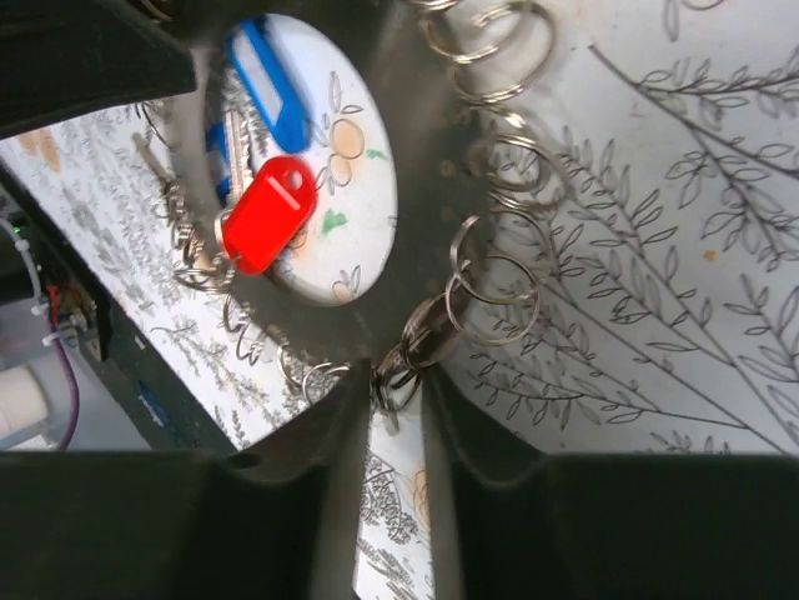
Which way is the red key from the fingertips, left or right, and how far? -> left: 1.5 in
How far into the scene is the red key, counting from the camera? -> around 6.4 in
